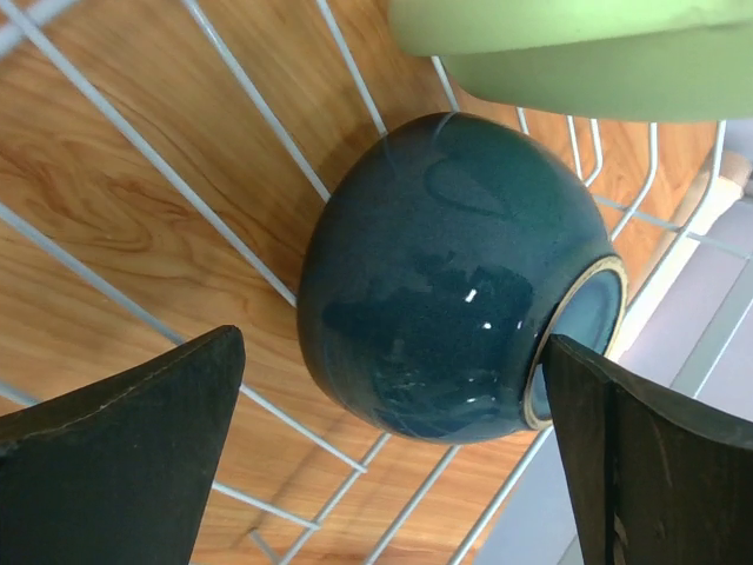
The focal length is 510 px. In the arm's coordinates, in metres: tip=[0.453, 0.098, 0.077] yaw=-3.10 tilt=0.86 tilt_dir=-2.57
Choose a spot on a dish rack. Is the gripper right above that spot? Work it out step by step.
Dish rack: at (21, 30)
Going straight down, the gripper lands at: (390, 340)
Gap right in the image ≈ -0.056 m
Gap up in the image ≈ 0.084 m
Image right, in the arm's axes = (cos(yaw), sin(yaw)) = (cos(-3.10), sin(-3.10)) = (-0.999, -0.042)
Image up, in the arm's axes = (-sin(yaw), cos(yaw)) = (0.042, -0.999)
Move = gap right × image right + gap up × image up = -0.056 × (-0.999, -0.042) + 0.084 × (0.042, -0.999) = (0.059, -0.082) m
Goal = tip + move = (0.453, 0.098) + (0.059, -0.082) = (0.512, 0.016) m
Distance to move = √(0.059² + (-0.082)²) = 0.101 m
Lined up (within 0.02 m)? 0.101 ≥ 0.02, so no
